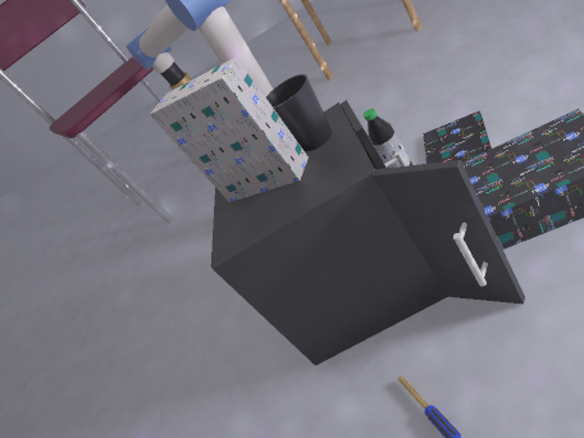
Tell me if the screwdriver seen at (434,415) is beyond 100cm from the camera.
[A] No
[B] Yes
A
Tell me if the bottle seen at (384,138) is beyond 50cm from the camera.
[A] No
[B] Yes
B
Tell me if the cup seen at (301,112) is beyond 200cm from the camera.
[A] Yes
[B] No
B
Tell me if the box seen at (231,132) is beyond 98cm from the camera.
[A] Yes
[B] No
B
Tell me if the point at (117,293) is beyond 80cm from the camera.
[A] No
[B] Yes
B
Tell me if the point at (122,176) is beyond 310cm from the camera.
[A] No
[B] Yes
A
